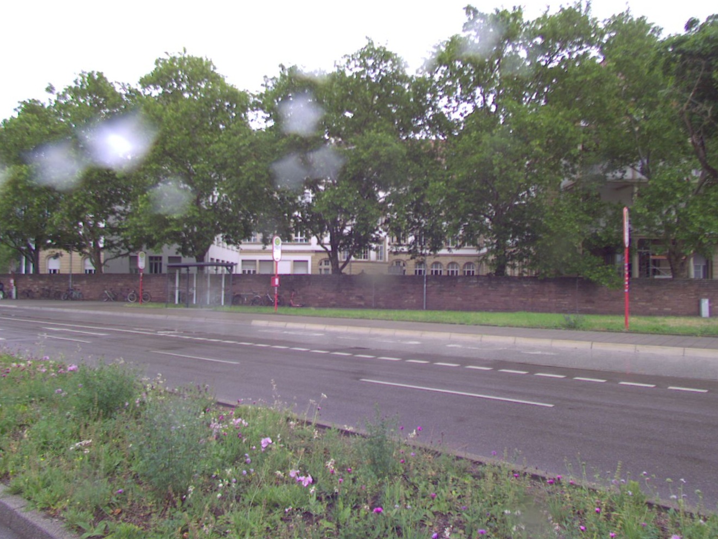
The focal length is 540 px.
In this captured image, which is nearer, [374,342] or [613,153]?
[374,342]

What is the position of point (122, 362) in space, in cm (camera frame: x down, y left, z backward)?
(172, 451, -1021)

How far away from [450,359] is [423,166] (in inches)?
913

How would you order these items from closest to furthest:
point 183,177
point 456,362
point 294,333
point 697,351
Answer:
point 456,362
point 697,351
point 294,333
point 183,177

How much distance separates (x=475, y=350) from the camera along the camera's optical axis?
45.5 ft

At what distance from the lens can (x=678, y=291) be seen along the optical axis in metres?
34.5

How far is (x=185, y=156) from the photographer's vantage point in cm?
3553

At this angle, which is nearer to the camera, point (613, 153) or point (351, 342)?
point (351, 342)

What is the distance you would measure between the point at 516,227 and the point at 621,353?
2601cm

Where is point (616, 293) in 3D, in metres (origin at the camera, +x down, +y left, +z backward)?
(1.51, -16.28, -34.73)

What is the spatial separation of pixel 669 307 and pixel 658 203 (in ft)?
24.8

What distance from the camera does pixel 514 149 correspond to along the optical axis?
28.6 metres

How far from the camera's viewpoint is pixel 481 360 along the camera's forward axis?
39.2 feet

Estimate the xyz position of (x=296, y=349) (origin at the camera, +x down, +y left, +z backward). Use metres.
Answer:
(2.02, 1.63, -14.13)

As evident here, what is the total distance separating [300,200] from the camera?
1323 inches

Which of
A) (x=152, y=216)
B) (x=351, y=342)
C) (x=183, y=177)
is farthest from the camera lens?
(x=183, y=177)

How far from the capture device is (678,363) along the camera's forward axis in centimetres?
1259

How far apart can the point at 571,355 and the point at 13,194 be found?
3727cm

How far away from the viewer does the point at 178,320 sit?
2473 cm

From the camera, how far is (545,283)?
35172 mm

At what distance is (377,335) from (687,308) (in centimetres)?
2594

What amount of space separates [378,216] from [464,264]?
147 feet

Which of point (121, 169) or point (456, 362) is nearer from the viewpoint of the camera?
point (456, 362)
